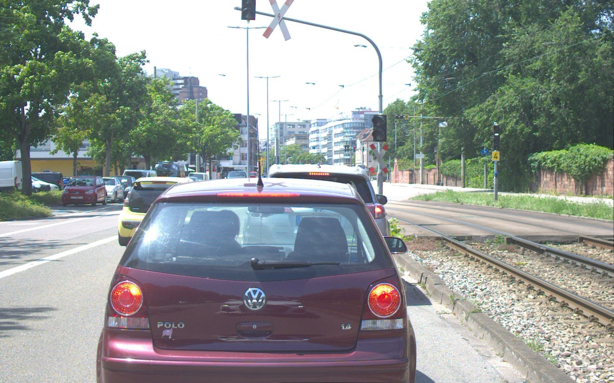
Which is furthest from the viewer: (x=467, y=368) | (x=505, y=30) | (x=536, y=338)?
(x=505, y=30)

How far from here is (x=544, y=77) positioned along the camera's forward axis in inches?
2700

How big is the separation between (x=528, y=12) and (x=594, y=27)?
4.92 metres

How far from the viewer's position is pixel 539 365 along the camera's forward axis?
27.0ft

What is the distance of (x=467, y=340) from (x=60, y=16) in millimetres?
43792

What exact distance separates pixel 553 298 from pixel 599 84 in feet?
180

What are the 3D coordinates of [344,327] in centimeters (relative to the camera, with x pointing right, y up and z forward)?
(19, -66, 518)

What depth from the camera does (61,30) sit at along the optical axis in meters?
49.6

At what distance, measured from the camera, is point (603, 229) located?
26.7 metres

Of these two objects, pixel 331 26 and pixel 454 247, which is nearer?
pixel 454 247

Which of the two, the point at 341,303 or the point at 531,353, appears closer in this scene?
the point at 341,303

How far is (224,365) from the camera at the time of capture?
5.12m

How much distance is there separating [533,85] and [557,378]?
201 feet

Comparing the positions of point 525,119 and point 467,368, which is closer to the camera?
point 467,368

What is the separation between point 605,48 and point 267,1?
41586 millimetres

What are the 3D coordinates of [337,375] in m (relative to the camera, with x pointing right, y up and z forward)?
(0.15, -0.88, 5.13)

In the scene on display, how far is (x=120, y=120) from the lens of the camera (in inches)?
2775

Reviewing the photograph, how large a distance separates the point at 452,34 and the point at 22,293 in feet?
203

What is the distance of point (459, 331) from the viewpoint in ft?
35.8

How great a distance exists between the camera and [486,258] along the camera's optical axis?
1949 centimetres

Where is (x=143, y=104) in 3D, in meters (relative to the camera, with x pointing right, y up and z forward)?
(-10.71, 5.50, 72.66)

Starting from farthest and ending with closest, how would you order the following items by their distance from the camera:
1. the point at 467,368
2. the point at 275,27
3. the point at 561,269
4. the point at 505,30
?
the point at 505,30
the point at 275,27
the point at 561,269
the point at 467,368

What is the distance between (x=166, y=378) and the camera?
16.7 ft
